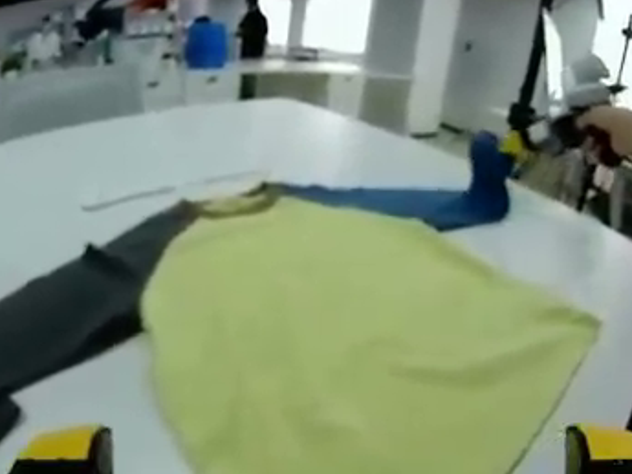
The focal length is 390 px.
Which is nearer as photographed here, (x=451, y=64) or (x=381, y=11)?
(x=381, y=11)

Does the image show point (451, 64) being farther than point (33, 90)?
Yes

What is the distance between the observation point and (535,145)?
1.429 ft

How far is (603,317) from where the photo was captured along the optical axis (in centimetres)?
33.0

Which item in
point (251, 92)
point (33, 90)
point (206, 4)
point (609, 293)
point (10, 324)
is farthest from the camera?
point (206, 4)

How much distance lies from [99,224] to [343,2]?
580.2cm

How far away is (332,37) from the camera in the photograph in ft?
17.239

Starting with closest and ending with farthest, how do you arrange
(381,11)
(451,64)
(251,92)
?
(251,92) → (381,11) → (451,64)

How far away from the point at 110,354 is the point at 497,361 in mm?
291

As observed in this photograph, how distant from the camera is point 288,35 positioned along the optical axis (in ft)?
18.802

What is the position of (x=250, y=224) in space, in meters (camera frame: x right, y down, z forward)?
(-0.072, -0.015, 0.423)

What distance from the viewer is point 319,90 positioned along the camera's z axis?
3.046m

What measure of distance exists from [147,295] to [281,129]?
64.2 centimetres

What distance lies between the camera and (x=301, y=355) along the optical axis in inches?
10.29

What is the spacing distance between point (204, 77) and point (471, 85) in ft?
12.388

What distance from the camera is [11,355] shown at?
21.8cm

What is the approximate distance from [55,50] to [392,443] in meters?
6.104

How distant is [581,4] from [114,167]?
5223 millimetres

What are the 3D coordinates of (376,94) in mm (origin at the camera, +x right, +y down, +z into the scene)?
(662, -1620, 4162)

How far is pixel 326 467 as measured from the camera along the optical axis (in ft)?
0.613

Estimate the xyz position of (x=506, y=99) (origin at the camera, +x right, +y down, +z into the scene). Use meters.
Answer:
(2.394, -1.803, 4.345)

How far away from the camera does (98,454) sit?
0.076 m

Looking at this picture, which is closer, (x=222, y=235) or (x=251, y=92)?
(x=222, y=235)
